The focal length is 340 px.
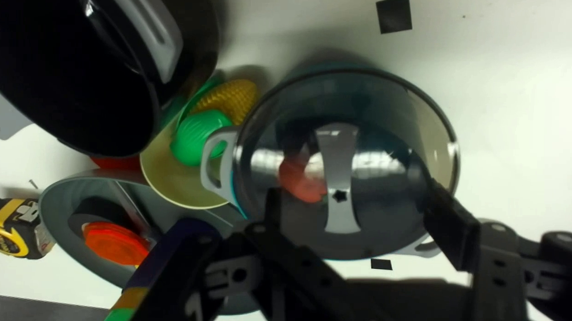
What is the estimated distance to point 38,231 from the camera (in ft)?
1.261

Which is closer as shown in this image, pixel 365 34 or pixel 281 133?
pixel 281 133

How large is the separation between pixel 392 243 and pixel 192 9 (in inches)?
6.51

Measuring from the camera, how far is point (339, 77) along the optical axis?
14.7 centimetres

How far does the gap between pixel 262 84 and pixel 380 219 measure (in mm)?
130

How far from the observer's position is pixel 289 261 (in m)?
0.095

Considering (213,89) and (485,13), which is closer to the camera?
(485,13)

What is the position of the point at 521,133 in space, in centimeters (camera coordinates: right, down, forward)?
(16.3, -1.8, 23.2)

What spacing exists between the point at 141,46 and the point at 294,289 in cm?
11.7

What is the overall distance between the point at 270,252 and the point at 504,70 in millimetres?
194

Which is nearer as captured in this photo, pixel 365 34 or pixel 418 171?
pixel 418 171

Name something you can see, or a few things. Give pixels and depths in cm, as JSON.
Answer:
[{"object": "pale yellow bowl", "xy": [170, 187], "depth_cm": 23.5}, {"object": "black lid", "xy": [383, 201], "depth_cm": 16.8}]

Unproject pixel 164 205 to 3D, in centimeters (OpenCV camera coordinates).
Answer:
(-12.1, 4.5, 33.7)

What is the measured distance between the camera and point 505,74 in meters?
0.208

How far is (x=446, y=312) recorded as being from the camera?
84 mm

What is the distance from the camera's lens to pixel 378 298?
8.8cm

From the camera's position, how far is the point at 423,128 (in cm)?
15.1

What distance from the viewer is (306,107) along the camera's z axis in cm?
15.6
